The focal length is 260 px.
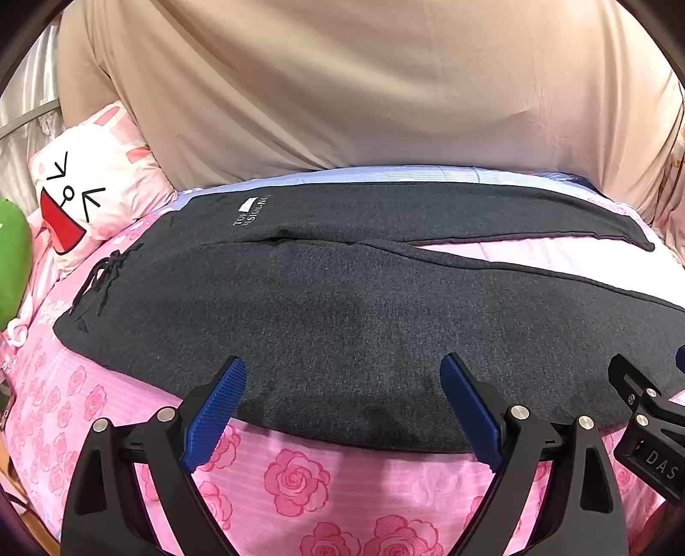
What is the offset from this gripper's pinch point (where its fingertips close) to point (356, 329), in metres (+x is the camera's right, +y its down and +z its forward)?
(0.009, -0.008, 0.033)

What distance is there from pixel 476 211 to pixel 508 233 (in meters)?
0.053

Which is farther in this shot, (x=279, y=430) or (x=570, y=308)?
(x=570, y=308)

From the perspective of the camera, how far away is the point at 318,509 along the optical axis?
0.093m

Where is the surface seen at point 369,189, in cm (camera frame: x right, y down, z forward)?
(3.6, -13.6, 35.0)

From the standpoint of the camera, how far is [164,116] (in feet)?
1.232

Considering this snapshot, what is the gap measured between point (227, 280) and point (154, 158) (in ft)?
1.788

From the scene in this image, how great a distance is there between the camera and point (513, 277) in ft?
0.611

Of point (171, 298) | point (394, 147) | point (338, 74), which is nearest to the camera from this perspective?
point (171, 298)

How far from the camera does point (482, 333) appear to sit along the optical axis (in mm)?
149

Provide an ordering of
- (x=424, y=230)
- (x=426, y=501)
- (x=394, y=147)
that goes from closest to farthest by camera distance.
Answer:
(x=426, y=501) → (x=424, y=230) → (x=394, y=147)

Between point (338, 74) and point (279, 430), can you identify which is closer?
point (279, 430)

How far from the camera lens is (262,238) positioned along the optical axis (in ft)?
0.834

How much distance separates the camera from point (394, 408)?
12.4 centimetres

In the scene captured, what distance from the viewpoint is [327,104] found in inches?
13.78

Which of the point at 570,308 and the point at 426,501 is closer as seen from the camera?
the point at 426,501

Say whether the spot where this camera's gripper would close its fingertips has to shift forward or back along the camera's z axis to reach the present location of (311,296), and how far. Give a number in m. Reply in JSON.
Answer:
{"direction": "forward", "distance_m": 0.057}

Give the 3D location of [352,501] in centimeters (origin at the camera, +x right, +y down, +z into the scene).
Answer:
(0.4, 10.2, 9.5)

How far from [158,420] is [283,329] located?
110mm

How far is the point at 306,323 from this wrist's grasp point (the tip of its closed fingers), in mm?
48

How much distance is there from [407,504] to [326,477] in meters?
0.042

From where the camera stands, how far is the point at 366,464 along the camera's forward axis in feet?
0.358

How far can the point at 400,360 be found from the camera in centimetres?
14.5

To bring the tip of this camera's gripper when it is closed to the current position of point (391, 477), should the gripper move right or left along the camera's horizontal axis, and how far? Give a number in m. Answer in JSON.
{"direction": "right", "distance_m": 0.024}

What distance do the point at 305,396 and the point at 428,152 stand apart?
0.439m

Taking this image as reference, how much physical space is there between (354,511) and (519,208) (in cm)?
37.1

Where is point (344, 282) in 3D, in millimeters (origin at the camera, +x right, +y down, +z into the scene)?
(1, -4, 196)
